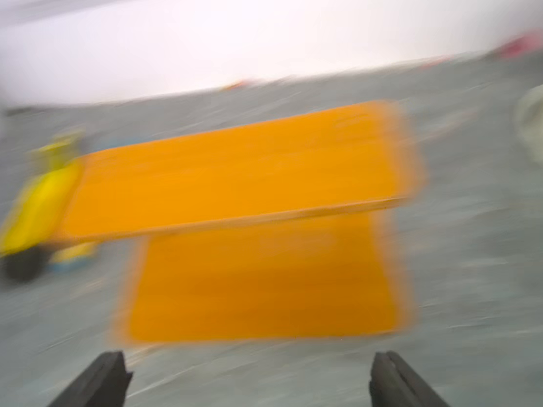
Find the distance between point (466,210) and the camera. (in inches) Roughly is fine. Approximately 15 inches.
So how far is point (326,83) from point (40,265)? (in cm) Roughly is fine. approx 50 centimetres
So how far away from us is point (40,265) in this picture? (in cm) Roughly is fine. Depth: 41 centimetres.
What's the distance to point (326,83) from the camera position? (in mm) It's 564 millimetres away.
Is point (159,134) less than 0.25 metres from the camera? no
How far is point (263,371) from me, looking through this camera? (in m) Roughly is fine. The depth is 0.32 metres.
